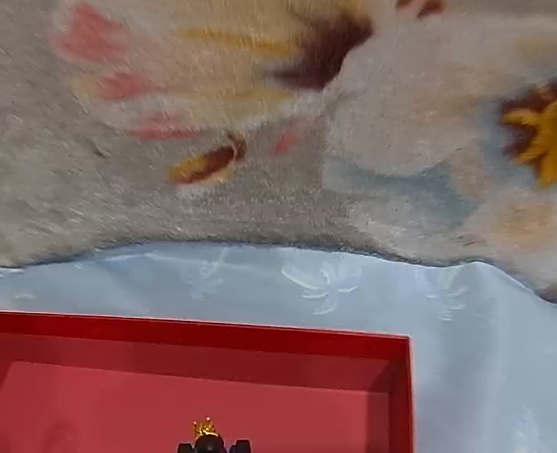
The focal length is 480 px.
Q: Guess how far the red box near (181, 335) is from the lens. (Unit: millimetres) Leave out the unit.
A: 236
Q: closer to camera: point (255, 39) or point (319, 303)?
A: point (255, 39)
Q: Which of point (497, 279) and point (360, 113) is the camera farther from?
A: point (497, 279)
